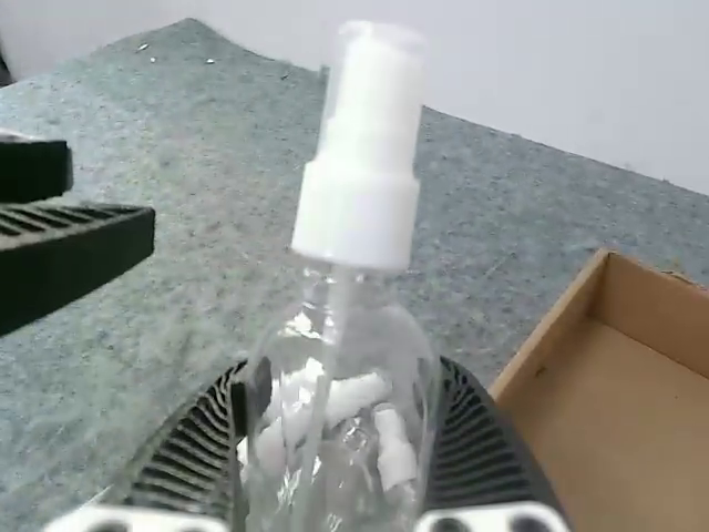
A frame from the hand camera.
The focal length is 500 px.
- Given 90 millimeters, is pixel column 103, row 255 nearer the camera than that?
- Nope.
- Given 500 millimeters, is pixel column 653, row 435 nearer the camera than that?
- Yep.
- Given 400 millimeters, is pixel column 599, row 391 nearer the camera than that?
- Yep.
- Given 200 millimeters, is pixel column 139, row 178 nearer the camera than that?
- Nope.
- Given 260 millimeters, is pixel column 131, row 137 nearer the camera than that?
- Nope.
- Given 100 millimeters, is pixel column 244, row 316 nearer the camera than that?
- Nope.
